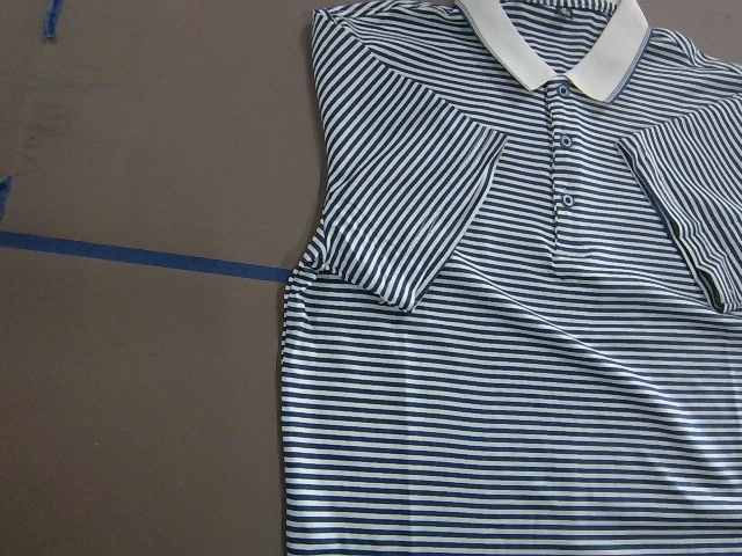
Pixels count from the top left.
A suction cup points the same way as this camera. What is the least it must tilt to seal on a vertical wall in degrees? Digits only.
71
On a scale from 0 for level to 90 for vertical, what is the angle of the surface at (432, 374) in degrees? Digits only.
0
